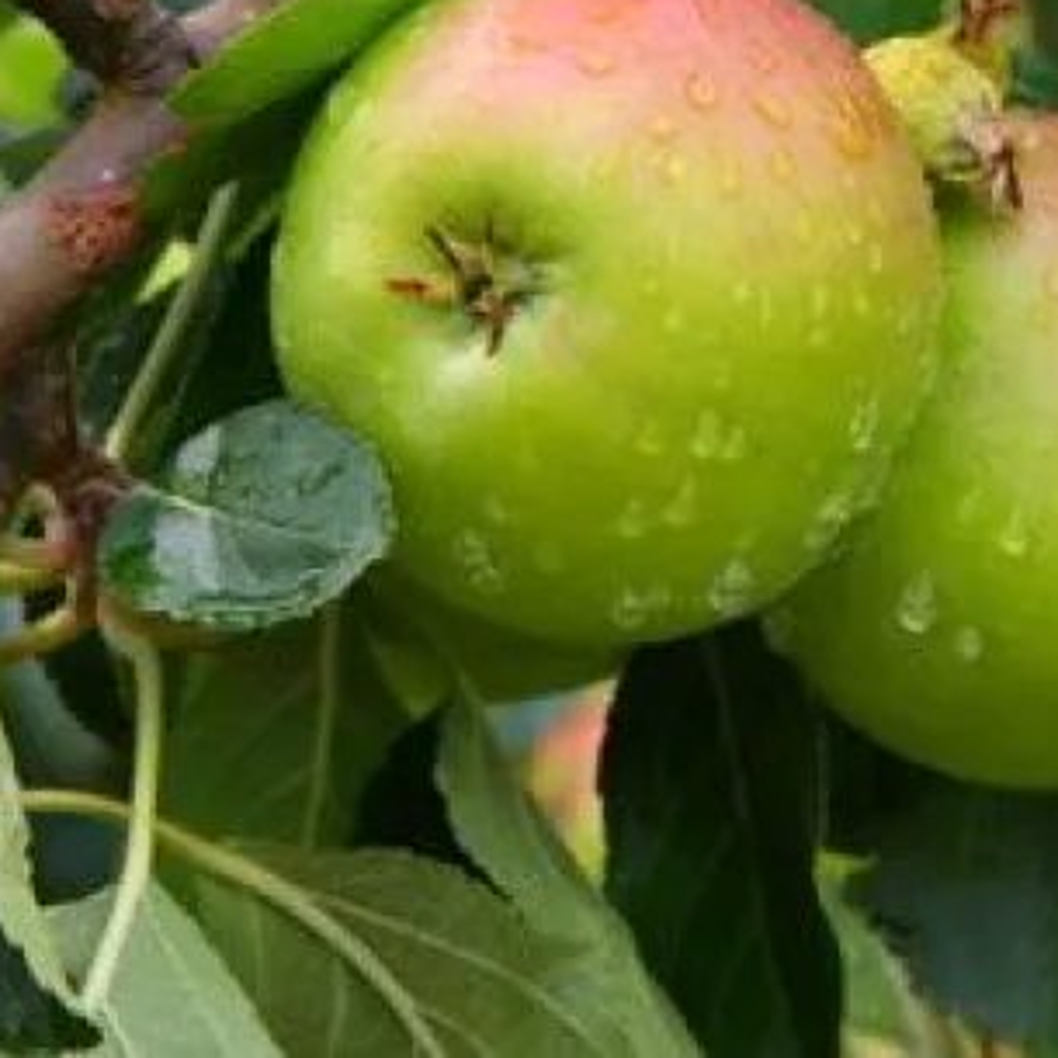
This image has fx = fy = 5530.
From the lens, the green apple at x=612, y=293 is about 21in away.
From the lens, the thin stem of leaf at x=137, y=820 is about 23in away.
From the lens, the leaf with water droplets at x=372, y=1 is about 23in away.
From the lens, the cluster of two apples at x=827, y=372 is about 22in away.
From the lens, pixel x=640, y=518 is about 22in away.
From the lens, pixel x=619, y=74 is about 22in away.
